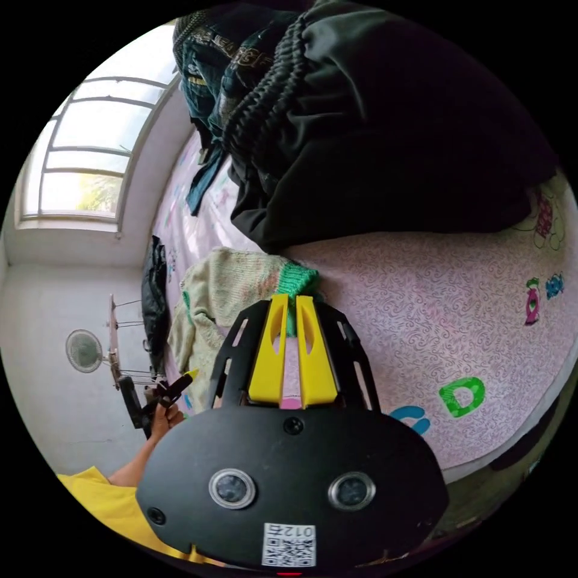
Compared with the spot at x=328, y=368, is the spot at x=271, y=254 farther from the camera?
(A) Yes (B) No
A

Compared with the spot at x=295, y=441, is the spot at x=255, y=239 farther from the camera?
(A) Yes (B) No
A

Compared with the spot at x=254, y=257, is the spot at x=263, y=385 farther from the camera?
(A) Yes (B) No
B

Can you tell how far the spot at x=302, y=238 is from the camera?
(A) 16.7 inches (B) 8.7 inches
B

